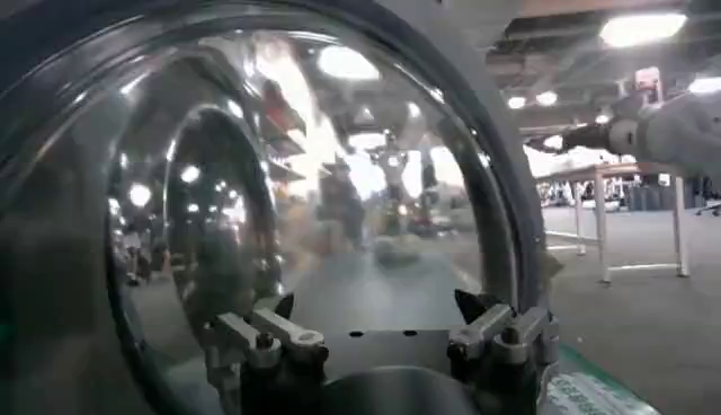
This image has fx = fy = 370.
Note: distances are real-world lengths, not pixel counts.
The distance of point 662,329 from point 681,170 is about 1461 mm.
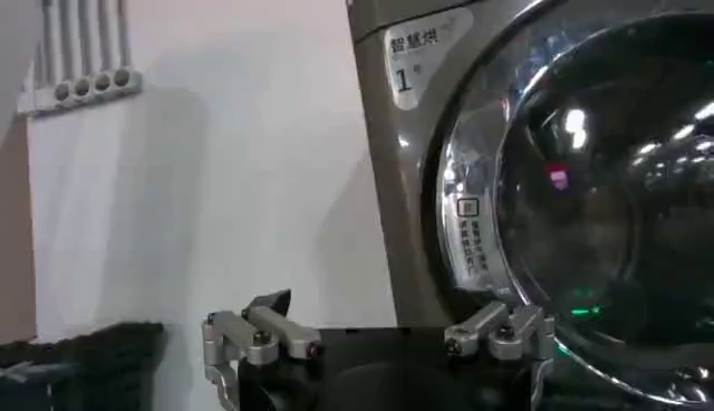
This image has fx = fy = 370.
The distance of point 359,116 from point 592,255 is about 966 mm.
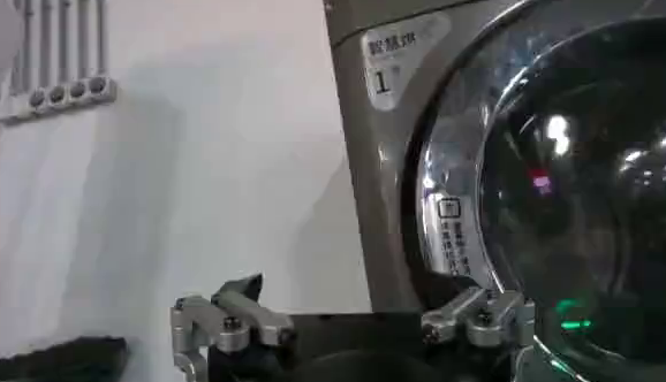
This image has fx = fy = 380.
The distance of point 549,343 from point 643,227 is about 181 mm.
